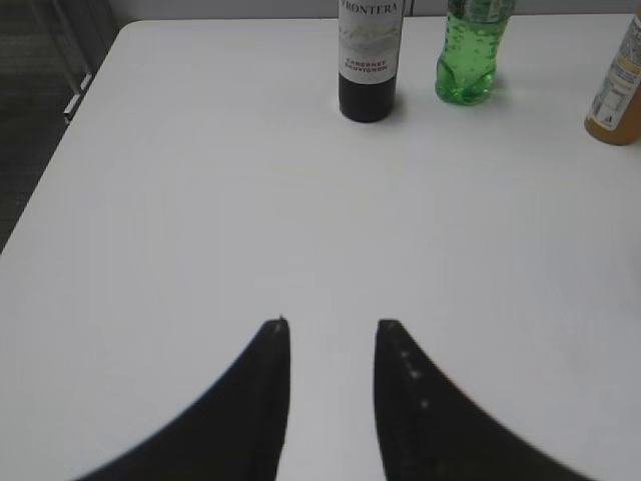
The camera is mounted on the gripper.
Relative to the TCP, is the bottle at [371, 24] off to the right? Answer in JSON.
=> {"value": true}
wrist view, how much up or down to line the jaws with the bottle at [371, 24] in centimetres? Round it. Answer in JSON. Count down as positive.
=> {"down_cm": -9}
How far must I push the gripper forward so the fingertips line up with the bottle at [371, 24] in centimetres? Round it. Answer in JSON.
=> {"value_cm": 41}
